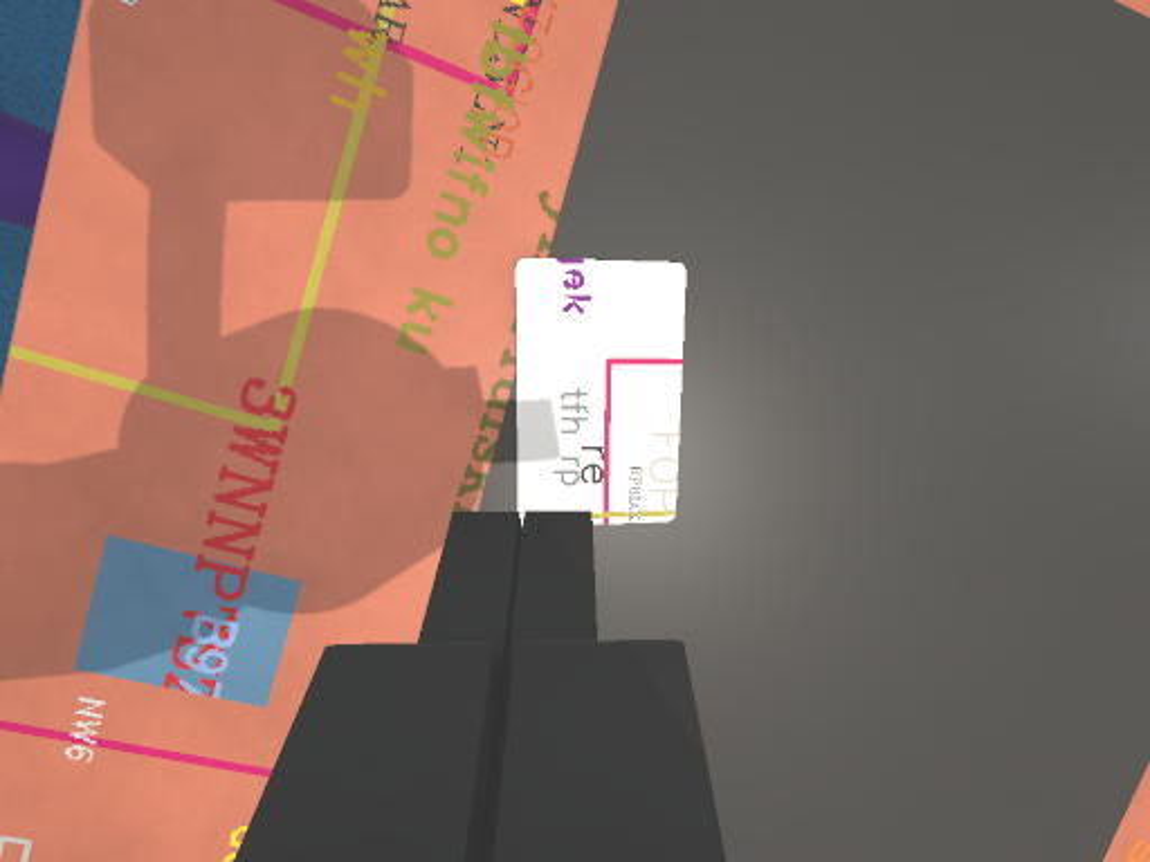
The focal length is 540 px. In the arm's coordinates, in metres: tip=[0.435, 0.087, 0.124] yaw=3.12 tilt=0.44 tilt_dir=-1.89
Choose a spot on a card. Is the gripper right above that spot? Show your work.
Card: pixel (598, 387)
Where the gripper would land: (515, 454)
Offset right in the image ≈ 0.027 m
Offset up in the image ≈ 0.021 m
Image right, in the arm's axes = (cos(yaw), sin(yaw)) = (cos(3.12), sin(3.12)) = (-1.000, 0.022)
Image up, in the arm's axes = (-sin(yaw), cos(yaw)) = (-0.022, -1.000)
Move = offset right × image right + offset up × image up = 0.027 × (-1.000, 0.022) + 0.021 × (-0.022, -1.000) = (-0.027, -0.020) m
New position = tip + move = (0.435, 0.087) + (-0.027, -0.020) = (0.408, 0.067) m
Distance to move = √((-0.027)² + (-0.020)²) = 0.034 m
Lined up (within 0.02 m)? 0.034 ≥ 0.02, so no
